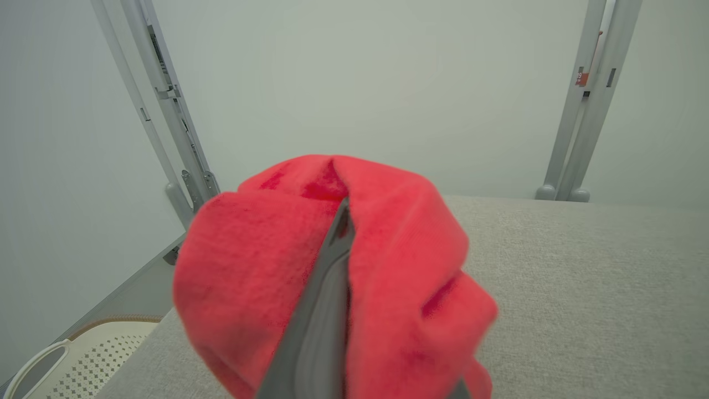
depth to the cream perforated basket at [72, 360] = 46.2 centimetres
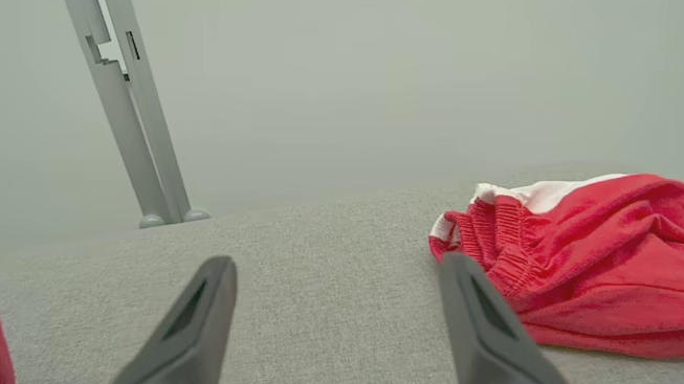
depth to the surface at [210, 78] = 69.3 centimetres
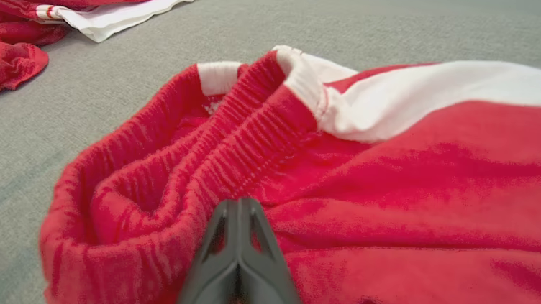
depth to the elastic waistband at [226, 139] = 11.6 centimetres
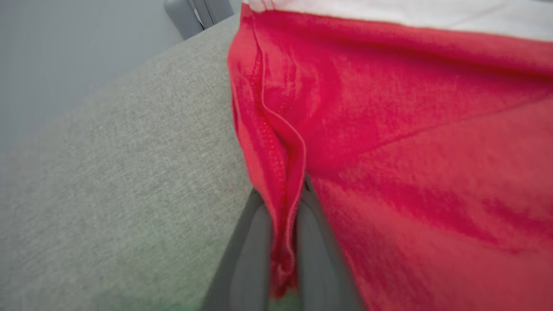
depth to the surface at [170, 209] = 9.0 centimetres
